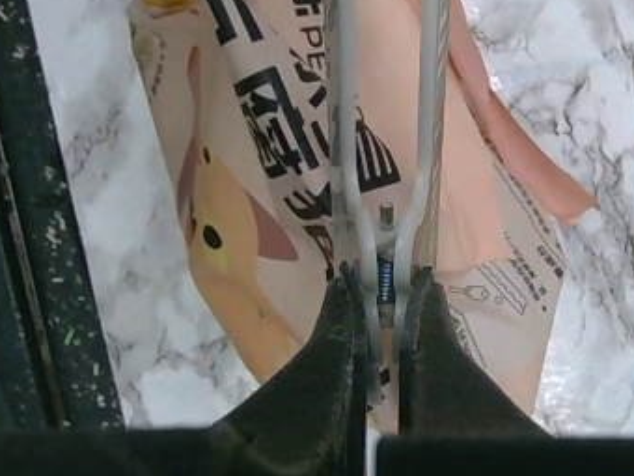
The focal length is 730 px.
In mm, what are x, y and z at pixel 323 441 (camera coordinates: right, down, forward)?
(1, 20, 74)

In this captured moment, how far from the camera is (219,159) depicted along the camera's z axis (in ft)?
0.69

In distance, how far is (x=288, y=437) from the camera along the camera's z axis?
7.7 centimetres

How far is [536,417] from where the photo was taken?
13.32 inches

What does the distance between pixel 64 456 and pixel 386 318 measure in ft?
0.29

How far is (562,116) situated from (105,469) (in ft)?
1.06

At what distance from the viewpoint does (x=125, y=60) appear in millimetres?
353

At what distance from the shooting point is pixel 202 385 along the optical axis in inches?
14.13

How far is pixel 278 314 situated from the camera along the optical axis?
8.60 inches

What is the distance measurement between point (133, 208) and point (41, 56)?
82mm

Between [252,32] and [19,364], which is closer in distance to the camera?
[252,32]

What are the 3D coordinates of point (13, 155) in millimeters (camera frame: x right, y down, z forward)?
(-145, -40, 376)

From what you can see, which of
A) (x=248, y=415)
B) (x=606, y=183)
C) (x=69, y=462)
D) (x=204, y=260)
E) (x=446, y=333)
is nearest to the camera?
(x=69, y=462)

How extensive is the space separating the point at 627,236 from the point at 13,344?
29.4cm

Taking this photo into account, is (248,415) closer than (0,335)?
Yes

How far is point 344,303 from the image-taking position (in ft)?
0.42

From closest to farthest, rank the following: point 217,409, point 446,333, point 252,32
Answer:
point 446,333 → point 252,32 → point 217,409

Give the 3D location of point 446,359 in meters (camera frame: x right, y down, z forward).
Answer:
(0.018, 0.016, 0.099)

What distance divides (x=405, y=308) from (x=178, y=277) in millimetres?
243

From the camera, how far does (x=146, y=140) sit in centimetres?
35.4

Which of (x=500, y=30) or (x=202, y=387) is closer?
(x=500, y=30)

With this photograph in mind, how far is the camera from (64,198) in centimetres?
37.7
